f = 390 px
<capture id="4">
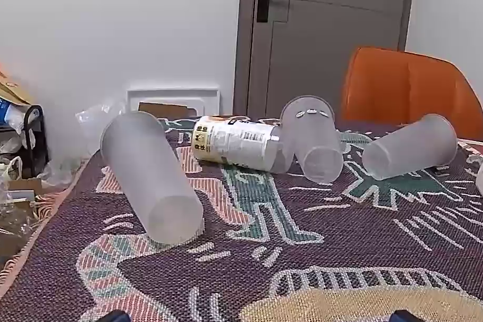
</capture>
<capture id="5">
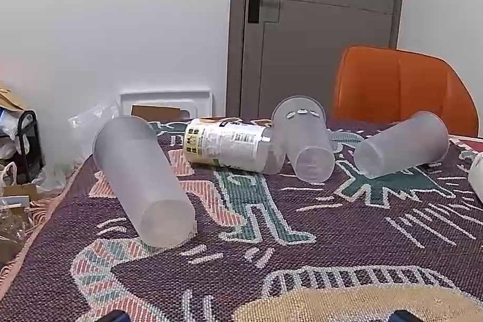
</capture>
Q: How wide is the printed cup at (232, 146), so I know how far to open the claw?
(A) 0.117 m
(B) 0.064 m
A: (B)
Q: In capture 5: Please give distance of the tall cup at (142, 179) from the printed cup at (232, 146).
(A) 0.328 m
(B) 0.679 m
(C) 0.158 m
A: (C)
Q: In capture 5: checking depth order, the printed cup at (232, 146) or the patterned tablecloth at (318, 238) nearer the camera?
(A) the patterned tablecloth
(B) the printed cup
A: (A)
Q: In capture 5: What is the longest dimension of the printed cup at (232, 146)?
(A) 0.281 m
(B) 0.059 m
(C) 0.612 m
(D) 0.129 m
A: (D)
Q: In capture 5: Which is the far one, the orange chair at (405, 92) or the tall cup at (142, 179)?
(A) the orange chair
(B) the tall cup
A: (A)
